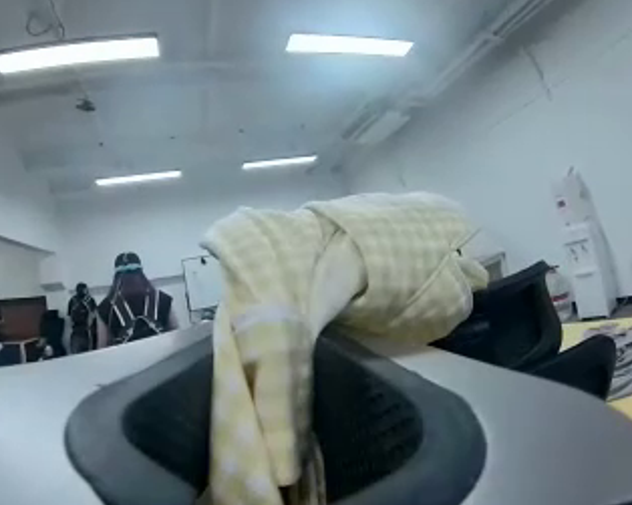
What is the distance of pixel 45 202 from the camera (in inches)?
161.69

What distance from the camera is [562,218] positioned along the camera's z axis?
9.037 ft

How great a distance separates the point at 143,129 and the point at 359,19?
10.949 ft

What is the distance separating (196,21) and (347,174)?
4.10 metres

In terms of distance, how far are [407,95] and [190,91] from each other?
2.90 metres

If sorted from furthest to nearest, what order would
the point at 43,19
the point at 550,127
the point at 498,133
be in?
1. the point at 498,133
2. the point at 550,127
3. the point at 43,19

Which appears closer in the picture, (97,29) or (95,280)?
(97,29)

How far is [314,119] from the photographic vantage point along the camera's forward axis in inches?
188.15

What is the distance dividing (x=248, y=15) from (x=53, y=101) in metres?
2.61

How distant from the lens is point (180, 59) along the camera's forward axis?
2.75 m

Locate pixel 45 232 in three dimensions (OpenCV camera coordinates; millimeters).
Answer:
(-4637, -103, 4129)

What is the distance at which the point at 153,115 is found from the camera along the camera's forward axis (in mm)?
3496

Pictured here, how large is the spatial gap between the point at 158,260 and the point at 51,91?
3.34 metres

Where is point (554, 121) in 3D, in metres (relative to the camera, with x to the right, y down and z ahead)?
(2.439, -1.159, 2.492)

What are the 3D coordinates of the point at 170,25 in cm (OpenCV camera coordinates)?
(-143.8, -220.9, 224.4)

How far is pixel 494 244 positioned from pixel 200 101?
13.927 ft

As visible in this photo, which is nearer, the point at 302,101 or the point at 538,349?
the point at 538,349

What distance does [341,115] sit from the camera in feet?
15.82

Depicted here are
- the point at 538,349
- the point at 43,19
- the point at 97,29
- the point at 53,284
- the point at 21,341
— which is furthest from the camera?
the point at 53,284

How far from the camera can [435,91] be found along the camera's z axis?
3.45 metres

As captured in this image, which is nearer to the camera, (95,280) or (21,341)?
(21,341)

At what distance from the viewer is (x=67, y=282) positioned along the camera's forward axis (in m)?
4.59

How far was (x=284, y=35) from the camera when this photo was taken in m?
2.87
